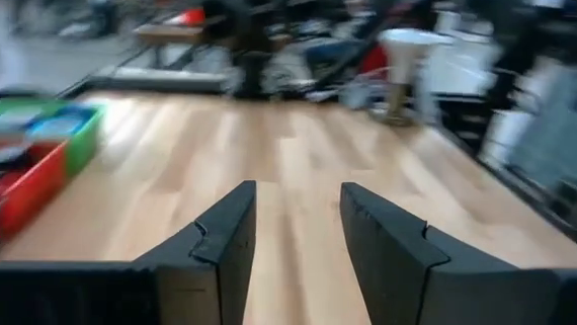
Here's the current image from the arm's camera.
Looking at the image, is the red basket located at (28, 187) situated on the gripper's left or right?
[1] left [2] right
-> [1] left
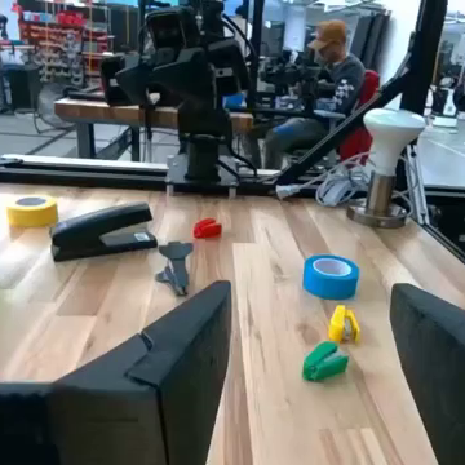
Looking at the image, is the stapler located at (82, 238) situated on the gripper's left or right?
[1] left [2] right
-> [1] left
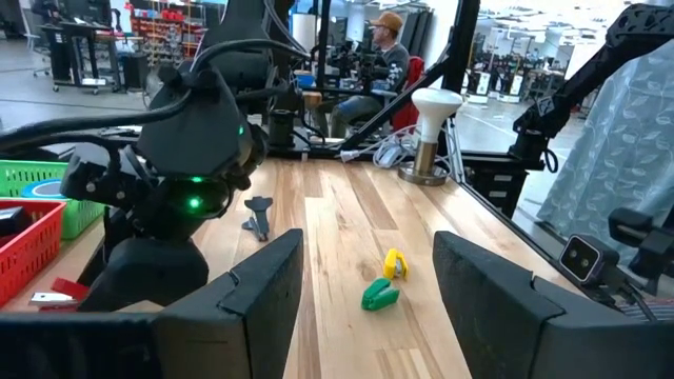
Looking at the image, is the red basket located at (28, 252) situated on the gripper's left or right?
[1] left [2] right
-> [1] left
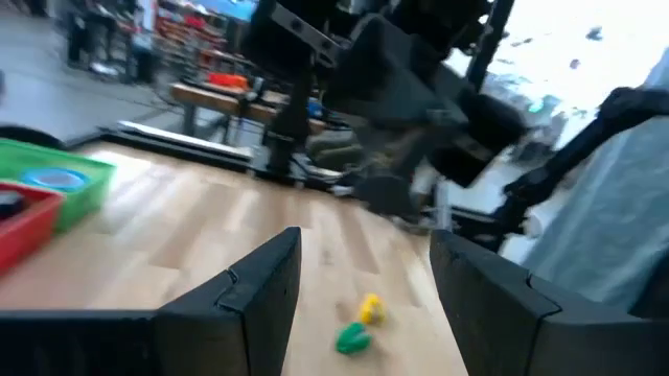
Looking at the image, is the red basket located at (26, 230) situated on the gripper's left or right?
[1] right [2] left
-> [2] left
